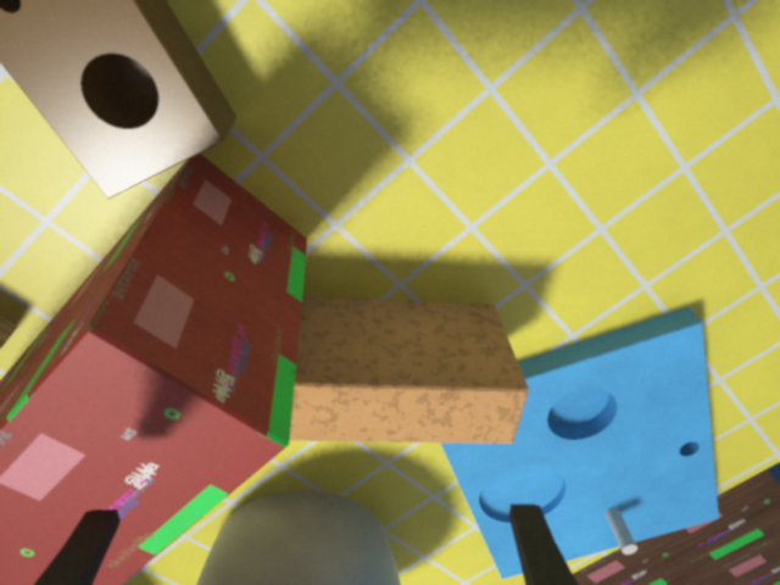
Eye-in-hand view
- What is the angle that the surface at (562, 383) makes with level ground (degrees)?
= 0
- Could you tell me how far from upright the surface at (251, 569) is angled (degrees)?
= 5
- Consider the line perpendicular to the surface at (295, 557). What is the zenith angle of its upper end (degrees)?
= 85
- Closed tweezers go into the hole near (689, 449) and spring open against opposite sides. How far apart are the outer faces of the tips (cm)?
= 1.0
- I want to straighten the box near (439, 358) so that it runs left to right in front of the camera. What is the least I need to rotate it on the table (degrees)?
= 6
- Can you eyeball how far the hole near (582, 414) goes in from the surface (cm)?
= 1.0
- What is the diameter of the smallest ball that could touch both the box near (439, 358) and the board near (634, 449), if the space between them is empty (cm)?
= 1.1
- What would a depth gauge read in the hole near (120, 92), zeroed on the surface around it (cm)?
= 2.3
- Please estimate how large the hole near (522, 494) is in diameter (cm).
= 4.5
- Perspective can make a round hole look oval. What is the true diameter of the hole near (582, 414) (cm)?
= 3.3
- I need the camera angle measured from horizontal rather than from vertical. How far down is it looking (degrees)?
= 58
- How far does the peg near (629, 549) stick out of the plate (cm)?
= 2.2
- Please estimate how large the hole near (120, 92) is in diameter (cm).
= 2.1
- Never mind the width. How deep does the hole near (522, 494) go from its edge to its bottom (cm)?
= 0.5
